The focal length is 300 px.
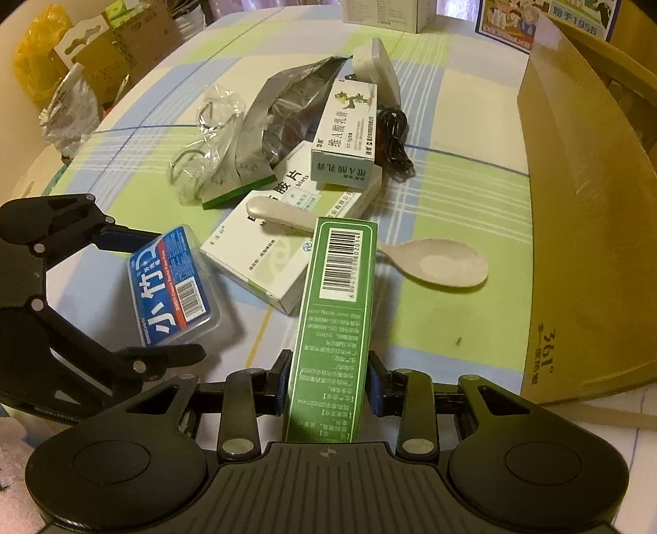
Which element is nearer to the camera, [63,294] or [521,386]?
[521,386]

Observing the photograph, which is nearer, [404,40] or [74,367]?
[74,367]

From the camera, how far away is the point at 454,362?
169 mm

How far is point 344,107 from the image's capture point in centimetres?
20.6

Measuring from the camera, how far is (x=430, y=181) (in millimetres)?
226

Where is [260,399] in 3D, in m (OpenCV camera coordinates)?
(-0.021, 0.037, 0.093)

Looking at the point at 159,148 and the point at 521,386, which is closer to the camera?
the point at 521,386

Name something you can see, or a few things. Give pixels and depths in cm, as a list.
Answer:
- beige spoon (435,263): 19.2 cm
- foil bag (279,106): 21.6 cm
- brown cardboard container (574,205): 12.8 cm
- long green box (336,288): 12.3 cm
- blue floss-pick box (170,283): 16.9 cm
- white medicine box (279,255): 18.1 cm

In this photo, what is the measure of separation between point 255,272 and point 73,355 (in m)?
0.113

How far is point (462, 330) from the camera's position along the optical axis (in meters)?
0.176

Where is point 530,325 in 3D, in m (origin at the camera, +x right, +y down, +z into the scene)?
(0.134, 0.027, 0.169)

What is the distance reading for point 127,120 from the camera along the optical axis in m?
0.334

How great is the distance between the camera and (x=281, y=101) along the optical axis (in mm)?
217

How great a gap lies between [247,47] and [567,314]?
535 millimetres

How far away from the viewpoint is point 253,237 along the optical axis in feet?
0.617

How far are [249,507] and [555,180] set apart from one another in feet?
0.766

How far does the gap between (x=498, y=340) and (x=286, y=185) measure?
0.173 metres

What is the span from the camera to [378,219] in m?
0.215
